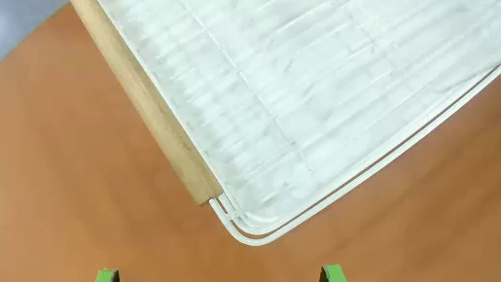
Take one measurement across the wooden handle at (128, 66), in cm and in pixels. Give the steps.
Physical size: about 1.3 cm
Edge pixels: (115, 75), (137, 61)
Size in pixels = sqrt((137 - 115)^2 + (75 - 61)^2) = 26 px
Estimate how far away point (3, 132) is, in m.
0.315
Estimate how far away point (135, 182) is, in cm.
29.8
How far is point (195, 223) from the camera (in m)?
0.290
